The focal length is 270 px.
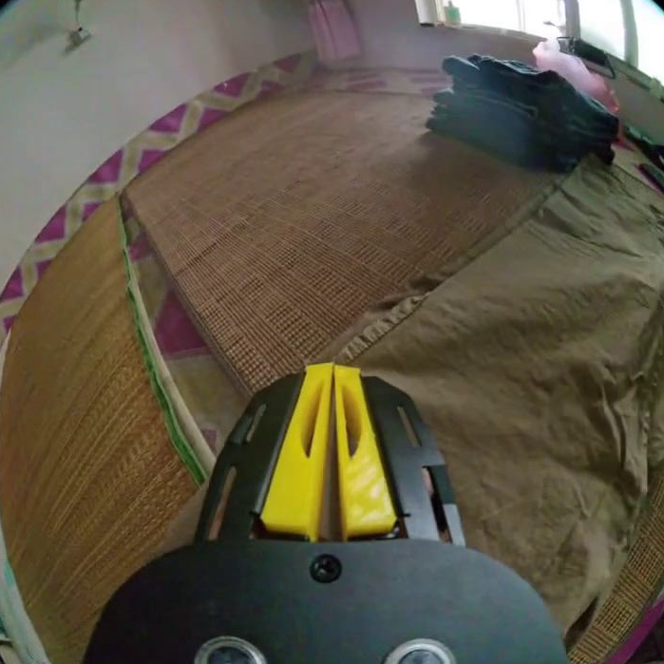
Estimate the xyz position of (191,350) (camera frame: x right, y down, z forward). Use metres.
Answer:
(-0.191, 0.022, 0.335)

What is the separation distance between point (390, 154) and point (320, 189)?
163 millimetres

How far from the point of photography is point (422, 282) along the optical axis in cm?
27.6

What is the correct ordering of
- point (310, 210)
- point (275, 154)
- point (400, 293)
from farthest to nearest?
point (275, 154)
point (310, 210)
point (400, 293)

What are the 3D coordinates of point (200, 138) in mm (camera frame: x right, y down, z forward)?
(-594, -903, 976)

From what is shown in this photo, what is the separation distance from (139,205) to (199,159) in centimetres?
25.5

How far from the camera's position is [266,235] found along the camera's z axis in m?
0.393

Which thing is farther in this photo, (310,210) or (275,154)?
(275,154)

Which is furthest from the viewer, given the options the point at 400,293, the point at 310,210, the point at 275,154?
the point at 275,154

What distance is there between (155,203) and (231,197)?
0.362 m

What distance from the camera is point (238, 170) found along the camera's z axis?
22.72 inches

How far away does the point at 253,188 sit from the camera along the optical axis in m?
0.496

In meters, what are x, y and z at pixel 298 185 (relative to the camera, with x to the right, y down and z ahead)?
(-0.060, -0.268, 0.453)

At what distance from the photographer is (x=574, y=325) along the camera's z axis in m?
0.196

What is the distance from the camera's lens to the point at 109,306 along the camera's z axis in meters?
0.444

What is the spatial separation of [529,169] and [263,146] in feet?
2.080

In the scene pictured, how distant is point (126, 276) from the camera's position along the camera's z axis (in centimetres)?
47.5

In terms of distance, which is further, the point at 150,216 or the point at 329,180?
the point at 150,216

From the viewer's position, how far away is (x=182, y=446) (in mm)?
264

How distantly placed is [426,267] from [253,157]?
0.583m

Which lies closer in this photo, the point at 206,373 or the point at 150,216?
the point at 206,373

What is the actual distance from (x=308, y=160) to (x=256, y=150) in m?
0.239

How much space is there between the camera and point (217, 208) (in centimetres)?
49.2
